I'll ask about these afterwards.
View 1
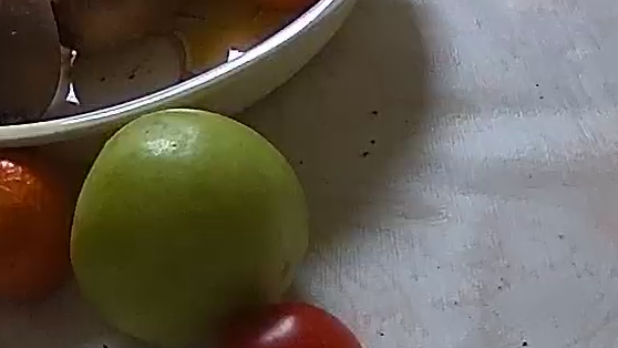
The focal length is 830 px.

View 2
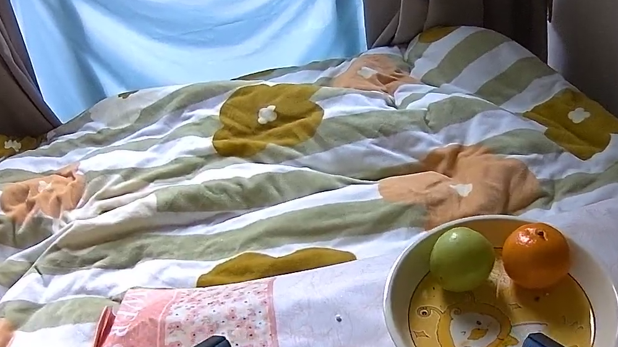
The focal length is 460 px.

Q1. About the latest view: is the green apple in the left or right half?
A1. right

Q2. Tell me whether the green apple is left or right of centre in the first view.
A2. left

